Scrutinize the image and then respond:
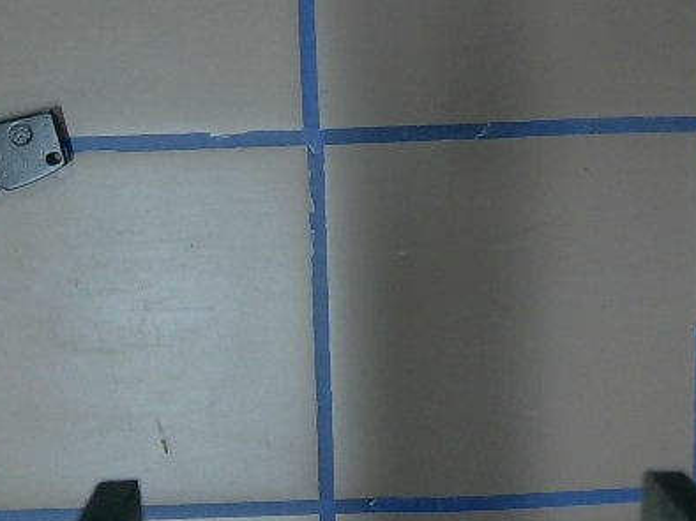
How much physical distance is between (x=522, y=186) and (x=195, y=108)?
0.207 meters

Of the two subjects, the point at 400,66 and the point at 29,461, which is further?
the point at 29,461

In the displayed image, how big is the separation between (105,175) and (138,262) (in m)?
0.058

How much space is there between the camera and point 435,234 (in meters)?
0.513

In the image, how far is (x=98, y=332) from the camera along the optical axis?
52.0 centimetres

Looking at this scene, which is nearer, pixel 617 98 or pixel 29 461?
pixel 617 98

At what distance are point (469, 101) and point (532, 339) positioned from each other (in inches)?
6.14

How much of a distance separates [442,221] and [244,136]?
0.437 feet

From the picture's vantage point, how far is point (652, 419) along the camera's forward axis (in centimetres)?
54.0

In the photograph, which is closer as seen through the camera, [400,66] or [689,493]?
[689,493]

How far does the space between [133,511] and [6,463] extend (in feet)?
1.452

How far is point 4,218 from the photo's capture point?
19.82 inches

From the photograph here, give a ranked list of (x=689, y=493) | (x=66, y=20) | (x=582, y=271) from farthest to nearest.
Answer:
(x=582, y=271) → (x=66, y=20) → (x=689, y=493)

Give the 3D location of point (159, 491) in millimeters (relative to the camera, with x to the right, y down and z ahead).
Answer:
(-122, 150, 542)

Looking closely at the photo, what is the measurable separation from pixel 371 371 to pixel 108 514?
15.78 inches

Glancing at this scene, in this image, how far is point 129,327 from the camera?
520 millimetres

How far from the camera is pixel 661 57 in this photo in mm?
495

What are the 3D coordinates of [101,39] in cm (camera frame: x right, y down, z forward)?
(-14.9, -13.4, 48.4)

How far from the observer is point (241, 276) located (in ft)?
1.689

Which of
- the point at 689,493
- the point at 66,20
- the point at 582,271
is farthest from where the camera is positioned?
the point at 582,271

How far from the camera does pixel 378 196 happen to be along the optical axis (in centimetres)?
50.7

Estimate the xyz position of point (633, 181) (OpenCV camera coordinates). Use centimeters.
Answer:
(17.6, -4.9, 50.9)

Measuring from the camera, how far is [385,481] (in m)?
0.544
